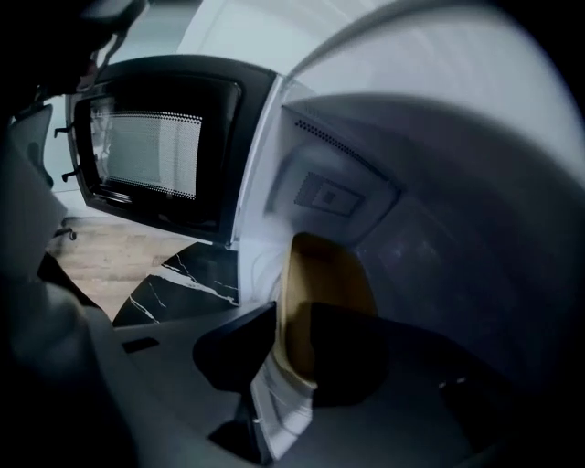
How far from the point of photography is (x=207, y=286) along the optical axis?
0.177 metres

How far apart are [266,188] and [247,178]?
0.024 m

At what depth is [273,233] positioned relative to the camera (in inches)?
7.95

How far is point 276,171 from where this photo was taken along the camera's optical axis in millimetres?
137

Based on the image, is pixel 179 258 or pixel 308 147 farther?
pixel 179 258

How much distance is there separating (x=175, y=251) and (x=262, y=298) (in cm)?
16.6

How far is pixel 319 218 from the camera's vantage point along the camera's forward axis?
219mm

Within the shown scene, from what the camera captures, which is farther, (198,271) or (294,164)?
(198,271)

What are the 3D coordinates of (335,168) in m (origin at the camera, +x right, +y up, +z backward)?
(0.053, 0.082, -0.160)

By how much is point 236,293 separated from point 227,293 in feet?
0.045

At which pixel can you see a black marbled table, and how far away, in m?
(173, 279), 0.159 m

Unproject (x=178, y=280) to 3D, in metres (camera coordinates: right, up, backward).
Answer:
(-0.168, -0.069, -0.162)

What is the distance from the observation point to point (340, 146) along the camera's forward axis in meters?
0.137

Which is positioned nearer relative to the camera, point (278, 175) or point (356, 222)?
point (278, 175)

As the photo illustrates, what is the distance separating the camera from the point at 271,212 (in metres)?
0.176

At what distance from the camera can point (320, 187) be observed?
0.178 metres

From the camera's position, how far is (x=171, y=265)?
169mm

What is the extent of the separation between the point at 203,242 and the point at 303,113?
0.232 metres
